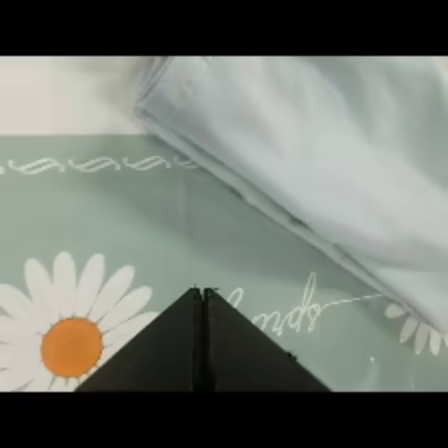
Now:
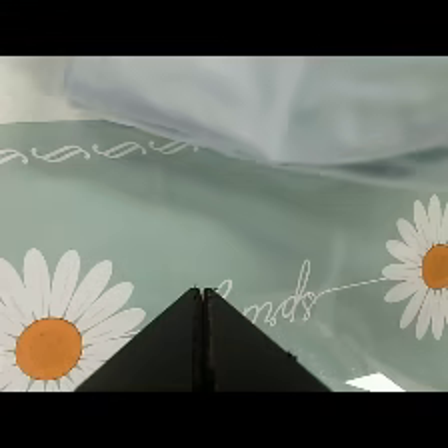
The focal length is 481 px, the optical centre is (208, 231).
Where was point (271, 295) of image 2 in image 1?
[278, 305]
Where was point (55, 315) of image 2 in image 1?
[79, 315]
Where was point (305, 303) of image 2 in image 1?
[310, 314]
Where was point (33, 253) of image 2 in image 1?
[62, 256]
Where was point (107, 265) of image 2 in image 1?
[129, 269]
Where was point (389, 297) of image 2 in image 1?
[388, 312]
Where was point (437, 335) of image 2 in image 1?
[434, 350]
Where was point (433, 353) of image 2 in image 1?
[429, 367]
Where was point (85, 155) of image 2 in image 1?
[115, 166]
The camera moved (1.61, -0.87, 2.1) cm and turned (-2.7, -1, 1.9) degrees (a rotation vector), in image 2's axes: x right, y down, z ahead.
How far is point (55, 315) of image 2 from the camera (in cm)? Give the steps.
In image 1: (79, 315)
Lens distortion: small
Corrected for the turn = (79, 315) rotated by (2.7, 1, -1.9) degrees = (91, 296)
Disparity in x = 91 − 55 = 36 px
Pixels from centre = 91 − 208 = -117 px
Depth = (focal length × move right − pixels from centre × move ahead) / disparity = (481 × 1.61 − (-117) × 2.1) / 36 = (774.41 − (-245.7)) / 36 = 1020.11 / 36 = 28.3 cm
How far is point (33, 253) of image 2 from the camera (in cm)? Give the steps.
In image 1: (62, 256)
Lens distortion: small
Corrected for the turn = (62, 256) rotated by (2.7, 1, -1.9) degrees = (72, 238)
Disparity in x = 72 − 33 = 39 px
Pixels from centre = 72 − 208 = -136 px
Depth = (focal length × move right − pixels from centre × move ahead) / disparity = (481 × 1.61 − (-136) × 2.1) / 39 = (774.41 − (-285.6)) / 39 = 1060.01 / 39 = 27.2 cm
